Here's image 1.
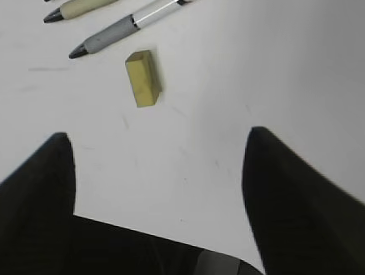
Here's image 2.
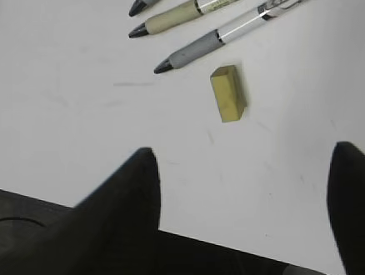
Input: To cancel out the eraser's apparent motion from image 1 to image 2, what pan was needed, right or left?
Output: Right
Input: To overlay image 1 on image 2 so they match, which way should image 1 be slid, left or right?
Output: Right
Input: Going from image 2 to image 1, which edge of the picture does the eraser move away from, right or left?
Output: Right
